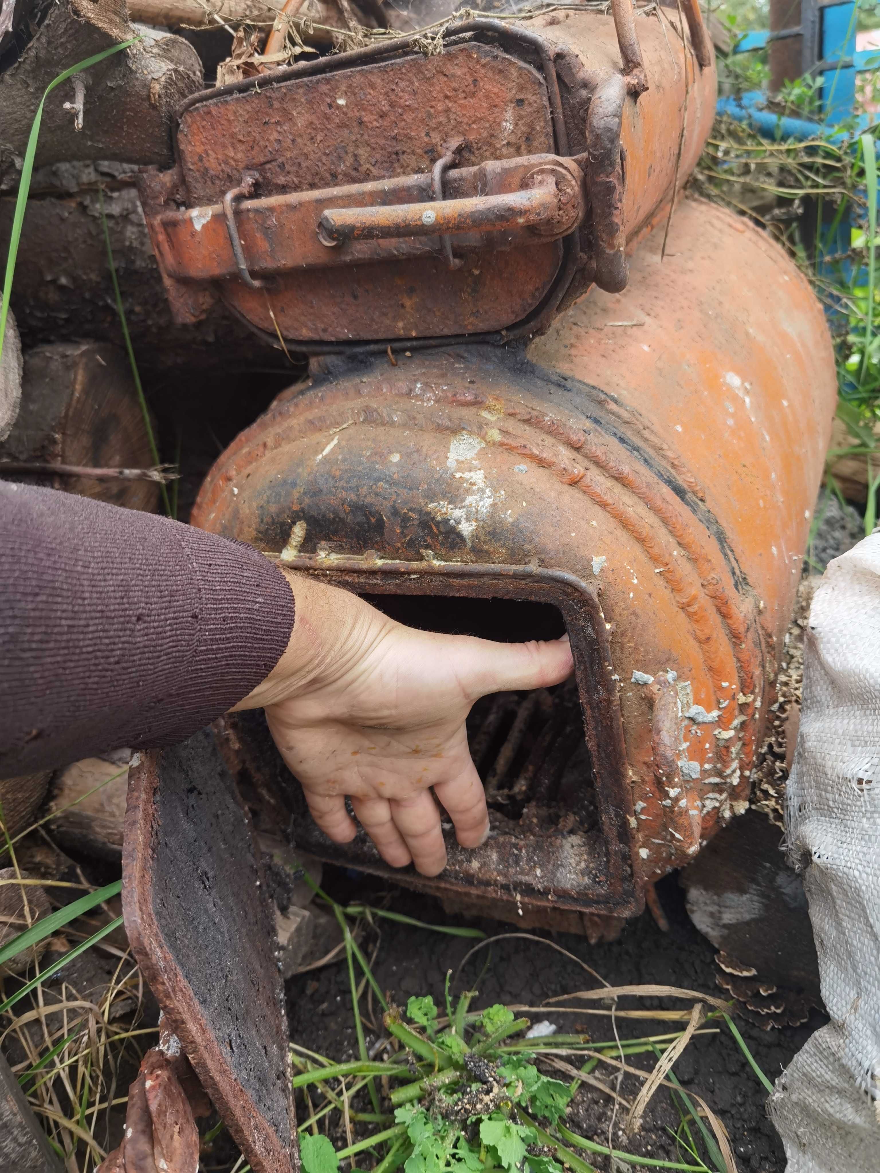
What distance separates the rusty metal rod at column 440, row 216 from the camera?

Looking through the camera, the rusty metal rod at column 440, row 216 is about 20.6 inches away.

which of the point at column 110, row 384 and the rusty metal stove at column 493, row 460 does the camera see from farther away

Comparing the rusty metal stove at column 493, row 460 and the point at column 110, row 384, the more distant object is the point at column 110, row 384.

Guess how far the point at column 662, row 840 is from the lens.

Looking through the camera, the point at column 662, row 840 is about 24.0 inches away.

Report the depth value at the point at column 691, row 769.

The point at column 691, row 769 sits 23.2 inches from the camera.

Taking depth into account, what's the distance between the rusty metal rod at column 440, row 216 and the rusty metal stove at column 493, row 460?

The rusty metal rod at column 440, row 216 and the rusty metal stove at column 493, row 460 sit about 5.1 inches from each other.

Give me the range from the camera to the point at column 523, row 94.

From where the picture was taken, the point at column 523, row 94 is about 21.4 inches away.

